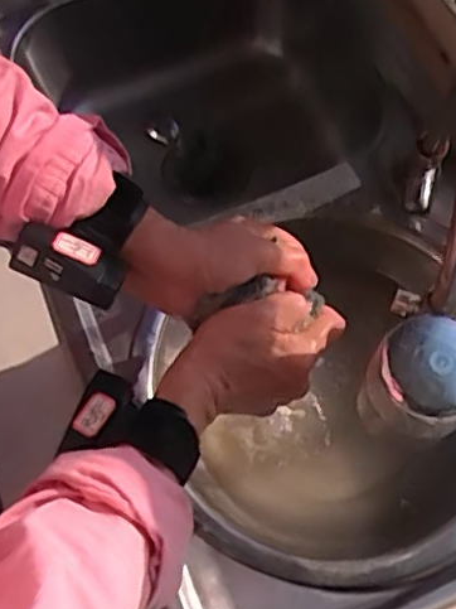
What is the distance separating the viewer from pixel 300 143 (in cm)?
93.8

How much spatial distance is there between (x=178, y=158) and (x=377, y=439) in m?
0.46

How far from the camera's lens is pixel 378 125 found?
0.84 meters

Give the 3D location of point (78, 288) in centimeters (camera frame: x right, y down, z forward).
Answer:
(-9.2, -1.1, 46.2)

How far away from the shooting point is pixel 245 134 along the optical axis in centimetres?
93.7

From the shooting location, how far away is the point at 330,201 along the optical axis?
713 millimetres

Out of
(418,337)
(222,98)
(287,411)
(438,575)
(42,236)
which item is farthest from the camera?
(222,98)

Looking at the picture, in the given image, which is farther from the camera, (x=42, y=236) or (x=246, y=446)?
(x=246, y=446)

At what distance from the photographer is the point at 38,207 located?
472 millimetres

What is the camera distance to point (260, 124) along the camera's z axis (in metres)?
0.95

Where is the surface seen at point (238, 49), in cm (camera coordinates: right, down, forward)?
(1.4, -34.2, 98.4)

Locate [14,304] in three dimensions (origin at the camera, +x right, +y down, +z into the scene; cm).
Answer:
(-19.1, -0.1, 67.6)

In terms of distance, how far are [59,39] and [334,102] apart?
15.46 inches

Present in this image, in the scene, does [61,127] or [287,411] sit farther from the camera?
[287,411]

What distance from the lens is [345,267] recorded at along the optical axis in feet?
2.38

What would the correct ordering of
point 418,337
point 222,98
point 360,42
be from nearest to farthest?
point 418,337 → point 360,42 → point 222,98

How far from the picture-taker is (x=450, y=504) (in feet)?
2.08

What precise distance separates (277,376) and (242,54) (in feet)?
2.01

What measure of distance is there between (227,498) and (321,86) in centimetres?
51.6

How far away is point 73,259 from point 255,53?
0.62 m

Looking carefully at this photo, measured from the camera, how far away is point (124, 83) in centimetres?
100.6

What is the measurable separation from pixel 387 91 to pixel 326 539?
0.47 m
